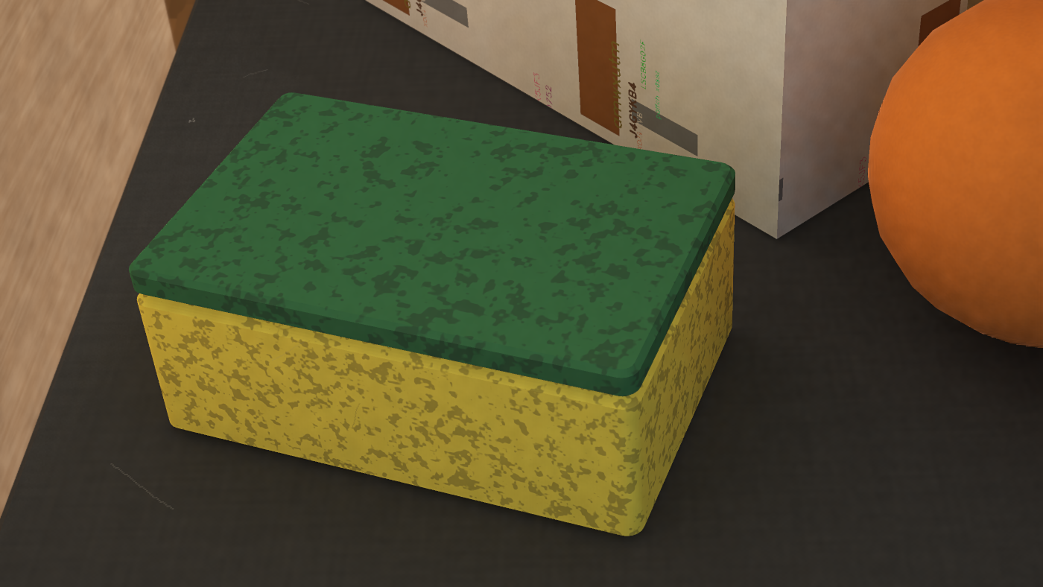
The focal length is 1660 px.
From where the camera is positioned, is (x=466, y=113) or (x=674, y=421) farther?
(x=466, y=113)

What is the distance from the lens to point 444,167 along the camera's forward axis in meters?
0.316

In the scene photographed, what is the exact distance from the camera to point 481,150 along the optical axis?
1.051ft

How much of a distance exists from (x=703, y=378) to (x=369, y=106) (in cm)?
8.7

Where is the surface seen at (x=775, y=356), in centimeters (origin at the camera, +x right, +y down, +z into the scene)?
(5.0, 1.2, 32.9)

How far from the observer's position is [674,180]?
30.9 centimetres

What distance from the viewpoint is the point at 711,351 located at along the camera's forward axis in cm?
32.0

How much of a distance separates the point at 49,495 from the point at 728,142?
156mm

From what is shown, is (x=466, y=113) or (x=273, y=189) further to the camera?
(x=466, y=113)

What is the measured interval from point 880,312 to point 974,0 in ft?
0.378

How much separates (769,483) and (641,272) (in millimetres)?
48

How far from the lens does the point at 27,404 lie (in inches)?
46.63

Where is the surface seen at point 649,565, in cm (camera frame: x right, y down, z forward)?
(2.2, 4.7, 28.9)

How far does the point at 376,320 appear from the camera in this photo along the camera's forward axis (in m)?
0.283

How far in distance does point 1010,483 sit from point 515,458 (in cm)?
9.0

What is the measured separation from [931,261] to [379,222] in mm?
101

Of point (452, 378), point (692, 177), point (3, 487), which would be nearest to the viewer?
point (452, 378)

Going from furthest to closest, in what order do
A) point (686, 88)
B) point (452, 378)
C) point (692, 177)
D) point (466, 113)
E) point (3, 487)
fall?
point (3, 487) > point (466, 113) > point (686, 88) > point (692, 177) > point (452, 378)

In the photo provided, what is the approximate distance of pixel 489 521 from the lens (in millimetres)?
300

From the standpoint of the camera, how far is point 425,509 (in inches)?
11.93

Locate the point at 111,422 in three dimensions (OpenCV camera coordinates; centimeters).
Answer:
(-8.1, 2.5, 32.7)

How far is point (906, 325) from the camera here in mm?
334
